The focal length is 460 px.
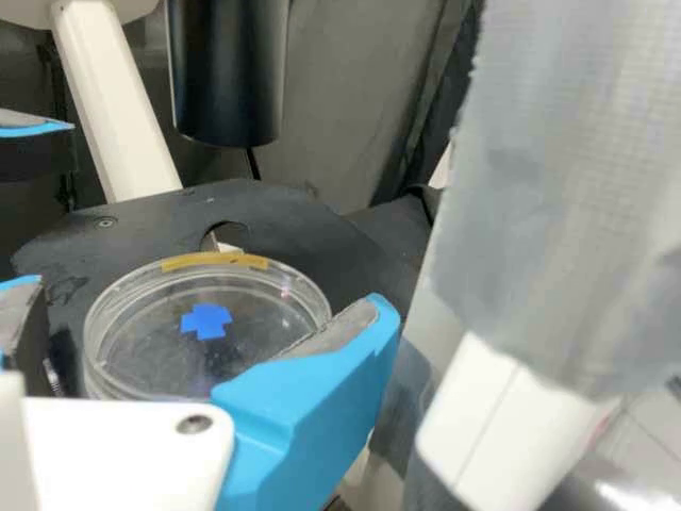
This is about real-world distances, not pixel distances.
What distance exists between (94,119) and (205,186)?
3.25 inches

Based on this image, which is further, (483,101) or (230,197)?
(230,197)

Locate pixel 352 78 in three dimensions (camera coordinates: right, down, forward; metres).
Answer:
(0.017, -0.366, 0.961)

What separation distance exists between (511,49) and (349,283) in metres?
0.199

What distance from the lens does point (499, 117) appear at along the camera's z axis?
0.229 feet

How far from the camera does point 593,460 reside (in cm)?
8.3

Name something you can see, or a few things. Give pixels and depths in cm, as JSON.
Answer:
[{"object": "dark stage plate", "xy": [319, 241], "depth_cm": 29.1}, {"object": "black cylinder", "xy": [225, 86], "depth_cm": 18.1}]

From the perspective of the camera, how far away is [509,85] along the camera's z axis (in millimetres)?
68

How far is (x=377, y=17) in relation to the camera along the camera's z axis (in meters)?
0.909

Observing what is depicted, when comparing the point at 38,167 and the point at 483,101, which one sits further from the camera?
the point at 38,167

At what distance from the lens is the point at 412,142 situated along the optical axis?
1.109 metres

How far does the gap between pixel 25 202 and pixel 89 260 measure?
79.4 cm

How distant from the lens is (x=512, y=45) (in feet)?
0.223

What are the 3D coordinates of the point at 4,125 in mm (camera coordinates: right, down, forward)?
(-166, -64, 229)

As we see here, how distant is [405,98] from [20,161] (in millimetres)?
907

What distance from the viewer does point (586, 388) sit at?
0.204 feet

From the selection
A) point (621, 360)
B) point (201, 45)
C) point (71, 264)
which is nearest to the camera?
point (621, 360)

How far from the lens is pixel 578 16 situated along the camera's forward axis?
60 millimetres
